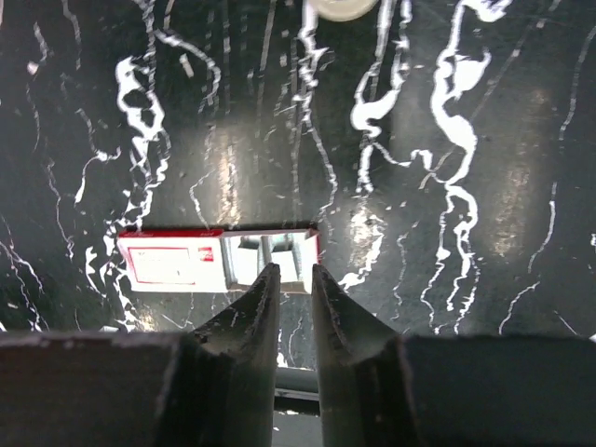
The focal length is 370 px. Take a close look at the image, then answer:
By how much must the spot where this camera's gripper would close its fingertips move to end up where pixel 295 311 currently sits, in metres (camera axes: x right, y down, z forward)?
(-0.002, 0.037, 0.095)

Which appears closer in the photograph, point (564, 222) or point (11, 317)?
point (564, 222)

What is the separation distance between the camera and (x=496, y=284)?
0.713 feet

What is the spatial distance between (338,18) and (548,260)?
0.175 meters

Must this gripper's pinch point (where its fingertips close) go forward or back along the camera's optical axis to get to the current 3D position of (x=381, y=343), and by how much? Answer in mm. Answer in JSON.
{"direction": "back", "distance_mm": 77}

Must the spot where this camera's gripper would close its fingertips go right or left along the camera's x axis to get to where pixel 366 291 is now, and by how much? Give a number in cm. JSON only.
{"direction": "right", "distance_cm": 4.3}

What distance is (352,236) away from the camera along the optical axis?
0.217 m

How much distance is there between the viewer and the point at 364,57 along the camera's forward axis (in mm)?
179

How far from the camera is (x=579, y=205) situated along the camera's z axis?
193 millimetres

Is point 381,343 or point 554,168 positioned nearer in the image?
point 381,343

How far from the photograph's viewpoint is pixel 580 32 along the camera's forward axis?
0.536 feet

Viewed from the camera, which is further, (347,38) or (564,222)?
(564,222)

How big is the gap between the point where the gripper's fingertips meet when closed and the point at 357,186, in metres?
0.077

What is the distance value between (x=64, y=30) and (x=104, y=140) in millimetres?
59

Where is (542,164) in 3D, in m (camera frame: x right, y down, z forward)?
(0.125, -0.033, 0.187)

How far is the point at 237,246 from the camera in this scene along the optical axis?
224 millimetres

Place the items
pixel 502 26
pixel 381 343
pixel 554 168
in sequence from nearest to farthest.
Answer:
pixel 381 343 → pixel 502 26 → pixel 554 168

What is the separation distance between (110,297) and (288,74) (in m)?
0.198

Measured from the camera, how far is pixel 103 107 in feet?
0.677

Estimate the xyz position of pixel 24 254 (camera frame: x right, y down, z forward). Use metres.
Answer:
(-0.197, 0.019, 0.256)

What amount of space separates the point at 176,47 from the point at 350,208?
127 millimetres

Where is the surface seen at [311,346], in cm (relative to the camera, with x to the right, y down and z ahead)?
(0.7, 8.3, 25.5)

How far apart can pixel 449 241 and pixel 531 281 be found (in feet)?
0.183

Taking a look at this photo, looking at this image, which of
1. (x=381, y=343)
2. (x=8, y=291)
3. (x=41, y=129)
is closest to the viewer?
(x=381, y=343)

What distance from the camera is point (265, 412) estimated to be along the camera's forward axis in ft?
0.254

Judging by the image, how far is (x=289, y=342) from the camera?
256 millimetres

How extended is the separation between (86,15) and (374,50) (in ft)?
0.494
